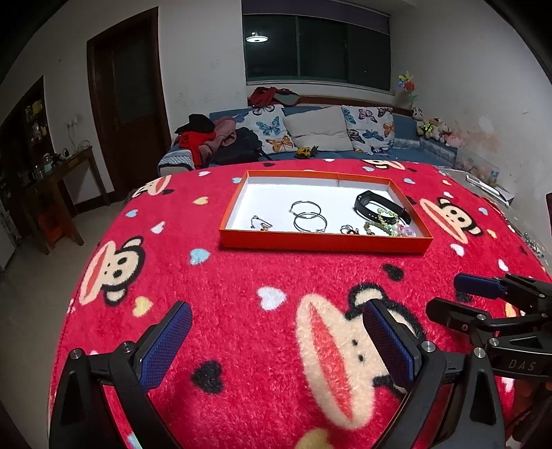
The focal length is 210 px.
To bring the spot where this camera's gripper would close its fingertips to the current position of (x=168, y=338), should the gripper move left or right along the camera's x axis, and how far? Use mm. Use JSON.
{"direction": "left", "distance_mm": 46}

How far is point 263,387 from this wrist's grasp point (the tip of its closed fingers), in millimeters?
92

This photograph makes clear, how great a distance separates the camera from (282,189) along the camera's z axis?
39.9cm

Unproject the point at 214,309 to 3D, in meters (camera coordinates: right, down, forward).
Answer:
(-0.066, 0.074, 0.212)

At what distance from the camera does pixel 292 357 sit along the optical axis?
170 millimetres

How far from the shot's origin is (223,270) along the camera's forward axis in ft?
0.836

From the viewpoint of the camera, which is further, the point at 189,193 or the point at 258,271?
the point at 189,193

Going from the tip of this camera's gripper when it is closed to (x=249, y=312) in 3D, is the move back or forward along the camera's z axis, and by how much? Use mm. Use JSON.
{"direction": "forward", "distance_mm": 79}

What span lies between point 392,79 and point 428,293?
10.764 feet

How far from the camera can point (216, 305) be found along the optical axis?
0.707 ft

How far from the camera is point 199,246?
0.292 meters

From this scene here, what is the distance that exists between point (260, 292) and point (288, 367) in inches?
3.56

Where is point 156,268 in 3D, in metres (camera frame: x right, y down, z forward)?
(-0.165, 0.040, 0.259)

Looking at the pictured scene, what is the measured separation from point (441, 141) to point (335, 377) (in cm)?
242.8

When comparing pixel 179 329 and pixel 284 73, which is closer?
pixel 179 329

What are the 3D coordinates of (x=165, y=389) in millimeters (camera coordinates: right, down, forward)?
(-102, 137, 140)

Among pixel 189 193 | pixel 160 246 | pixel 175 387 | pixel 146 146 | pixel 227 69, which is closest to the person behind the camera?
pixel 175 387

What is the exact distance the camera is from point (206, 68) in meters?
1.378

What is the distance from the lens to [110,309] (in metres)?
0.202

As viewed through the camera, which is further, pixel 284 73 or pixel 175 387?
pixel 284 73

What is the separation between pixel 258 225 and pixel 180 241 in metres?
0.123

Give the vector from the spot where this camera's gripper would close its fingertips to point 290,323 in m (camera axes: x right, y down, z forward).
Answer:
(0.015, 0.047, 0.067)

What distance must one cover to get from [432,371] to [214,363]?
0.176 metres

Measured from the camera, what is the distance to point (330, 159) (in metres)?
0.539

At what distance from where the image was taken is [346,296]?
219 mm

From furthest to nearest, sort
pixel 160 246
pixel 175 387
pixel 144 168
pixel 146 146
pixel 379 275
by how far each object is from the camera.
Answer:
pixel 144 168
pixel 146 146
pixel 160 246
pixel 379 275
pixel 175 387

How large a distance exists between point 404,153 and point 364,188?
1.834 m
